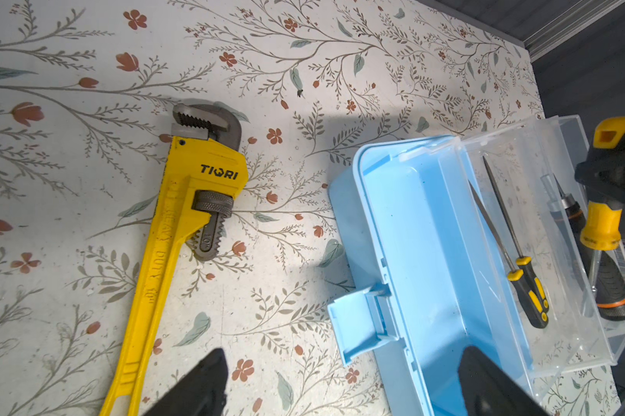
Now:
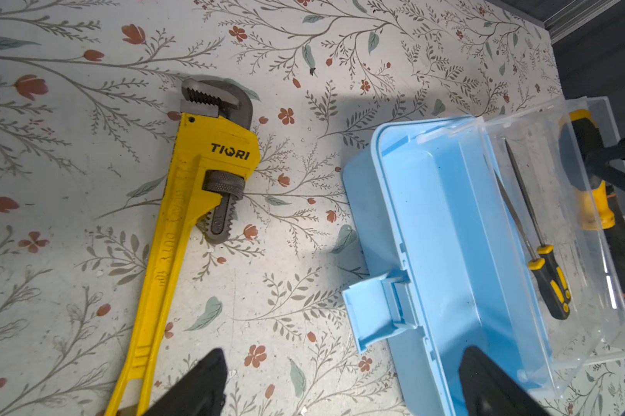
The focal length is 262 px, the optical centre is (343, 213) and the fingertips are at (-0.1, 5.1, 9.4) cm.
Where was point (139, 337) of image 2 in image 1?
[127, 354]
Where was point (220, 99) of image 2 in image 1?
[209, 122]
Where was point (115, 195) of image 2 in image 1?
[107, 215]
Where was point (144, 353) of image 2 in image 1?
[132, 370]
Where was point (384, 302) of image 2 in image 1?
[368, 314]
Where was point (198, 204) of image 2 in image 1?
[187, 223]
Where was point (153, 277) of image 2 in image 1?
[143, 294]
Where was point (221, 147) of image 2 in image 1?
[210, 168]
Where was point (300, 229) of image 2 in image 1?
[288, 244]
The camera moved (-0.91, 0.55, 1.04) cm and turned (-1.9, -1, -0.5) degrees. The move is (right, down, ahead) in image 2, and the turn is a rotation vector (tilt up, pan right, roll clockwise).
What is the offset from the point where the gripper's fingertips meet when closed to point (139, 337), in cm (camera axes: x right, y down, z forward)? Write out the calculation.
Same point in image 1: (127, 354)
Lens distortion: small
Corrected for the turn = (127, 354) rotated by (1.9, 1, 0.5) degrees = (137, 339)
Shift in x = 137 - 139 = -2 px, too small to triangulate
Estimated depth ≈ 17.1 cm
Right of the camera ≈ -13.4 cm
Down from the camera ≈ 7.6 cm
From the fingertips = (right, down, depth) - fingertips = (-13.4, 7.6, 17.1) - (-0.1, 5.1, 9.4) = (-13.3, 2.5, 7.7) cm
If I closed now, would that point be between the fingertips? no
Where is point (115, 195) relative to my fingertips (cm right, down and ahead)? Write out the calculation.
Same point in image 1: (107, 215)
Lens distortion: small
Corrected for the turn = (107, 215) rotated by (1.9, 1, 0.5) degrees = (115, 204)
Shift in y = 204 - 195 = 9 px, too small to triangulate
Estimated depth ≈ 18.5 cm
Right of the camera = (x - centre x) * depth / focal length = (115 - 343) * 18.5 / 262 = -16.1 cm
Down from the camera = (y - centre y) * depth / focal length = (195 - 213) * 18.5 / 262 = -1.3 cm
From the fingertips = (right, down, depth) - fingertips = (-16.1, -1.3, 18.5) - (-0.1, 5.1, 9.4) = (-16.0, -6.4, 9.1) cm
If I closed now, would that point be between the fingertips? no
